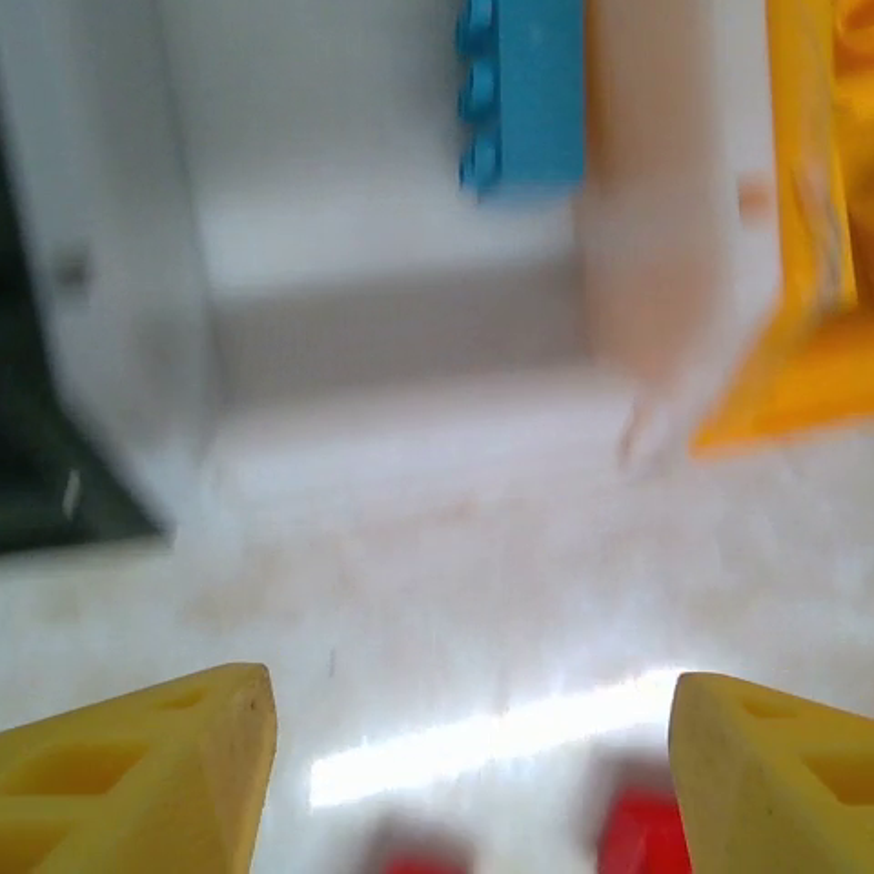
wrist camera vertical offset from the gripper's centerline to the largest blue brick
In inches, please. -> 3.2 inches up.
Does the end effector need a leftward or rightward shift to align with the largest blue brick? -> Right.
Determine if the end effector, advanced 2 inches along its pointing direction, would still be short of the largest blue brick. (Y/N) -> Y.
